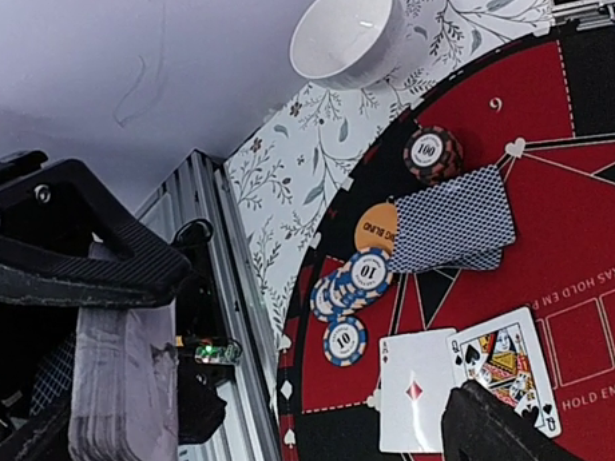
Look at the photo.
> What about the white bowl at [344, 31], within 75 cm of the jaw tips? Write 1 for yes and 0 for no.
1
